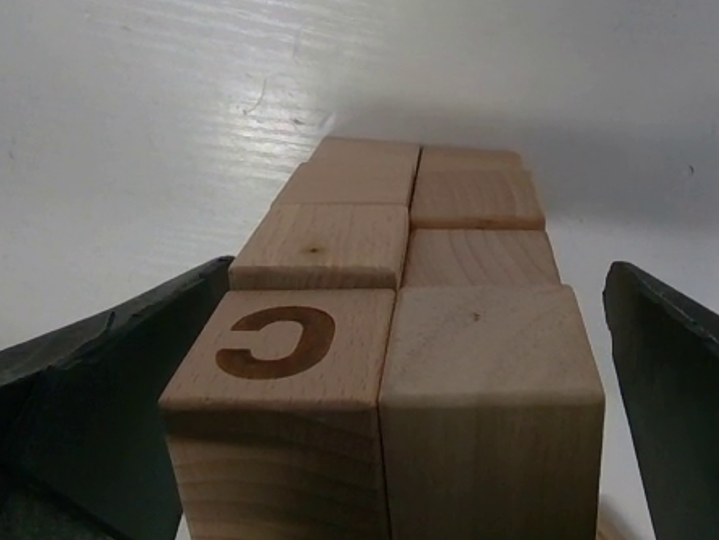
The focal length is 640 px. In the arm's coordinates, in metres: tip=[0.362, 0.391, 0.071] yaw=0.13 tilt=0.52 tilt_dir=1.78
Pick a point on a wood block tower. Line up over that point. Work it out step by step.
Wood block tower: pixel (386, 388)
Spot straight below the gripper: (421, 276)
Gap right in the picture ≈ 0.001 m
Gap up in the picture ≈ 0.017 m, after correcting for the viewing angle (in raw pixels, the point is below the landing spot)
Picture right, in the arm's axes = (cos(yaw), sin(yaw)) = (cos(0.13), sin(0.13)) = (0.992, 0.130)
Picture up, in the arm's axes = (-sin(yaw), cos(yaw)) = (-0.130, 0.992)
Move = gap right × picture right + gap up × picture up = 0.001 × (0.992, 0.130) + 0.017 × (-0.130, 0.992) = (-0.001, 0.017) m
Target = tip + move = (0.362, 0.391) + (-0.001, 0.017) = (0.361, 0.408) m
Length of the move = √((-0.001)² + 0.017²) = 0.017 m
Lined up to begin with (within 0.02 m)? 0.017 < 0.02, so yes
